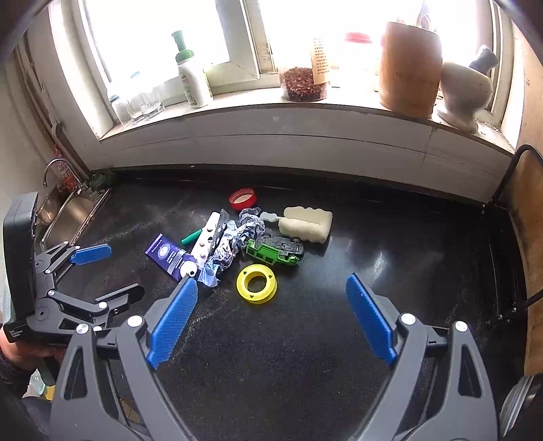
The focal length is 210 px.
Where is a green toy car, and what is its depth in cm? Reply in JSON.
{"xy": [275, 251], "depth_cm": 29.5}
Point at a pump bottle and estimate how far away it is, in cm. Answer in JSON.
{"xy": [192, 80], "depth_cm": 29.7}
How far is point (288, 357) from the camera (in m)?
0.230
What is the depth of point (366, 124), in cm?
26.6
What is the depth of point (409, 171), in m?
0.297
